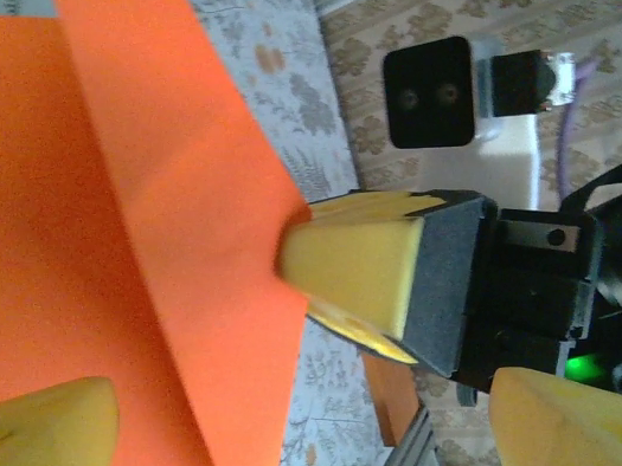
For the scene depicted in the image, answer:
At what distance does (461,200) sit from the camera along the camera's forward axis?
0.15m

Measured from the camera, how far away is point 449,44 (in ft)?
0.56

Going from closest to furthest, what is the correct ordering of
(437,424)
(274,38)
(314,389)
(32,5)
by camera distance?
(32,5)
(314,389)
(274,38)
(437,424)

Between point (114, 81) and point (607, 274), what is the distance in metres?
0.21

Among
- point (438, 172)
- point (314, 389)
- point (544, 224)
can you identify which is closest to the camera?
point (544, 224)

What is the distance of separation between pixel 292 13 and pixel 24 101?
625 millimetres

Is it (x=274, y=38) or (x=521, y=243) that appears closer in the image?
(x=521, y=243)

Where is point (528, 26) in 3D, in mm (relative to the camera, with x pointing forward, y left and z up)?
(672, -316, 300)

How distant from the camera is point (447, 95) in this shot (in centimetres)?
17.7

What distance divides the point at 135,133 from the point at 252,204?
0.04 metres

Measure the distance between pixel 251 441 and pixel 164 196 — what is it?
7.6 cm

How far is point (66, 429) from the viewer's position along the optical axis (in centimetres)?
7.5

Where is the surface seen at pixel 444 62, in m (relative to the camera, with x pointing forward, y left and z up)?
(0.174, -0.050, 0.064)

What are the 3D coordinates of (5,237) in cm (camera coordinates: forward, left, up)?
(11.3, 7.8, -0.1)

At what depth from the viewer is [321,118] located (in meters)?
0.67

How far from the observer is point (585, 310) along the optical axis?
15.5 centimetres

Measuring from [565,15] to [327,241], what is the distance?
70.3cm

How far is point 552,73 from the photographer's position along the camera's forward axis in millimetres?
174

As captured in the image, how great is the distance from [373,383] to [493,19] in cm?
56.0

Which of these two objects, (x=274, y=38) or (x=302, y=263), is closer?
(x=302, y=263)

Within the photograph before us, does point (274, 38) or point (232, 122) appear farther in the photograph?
point (274, 38)

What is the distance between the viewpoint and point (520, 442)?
0.275 feet

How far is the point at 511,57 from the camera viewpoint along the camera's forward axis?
0.17 meters
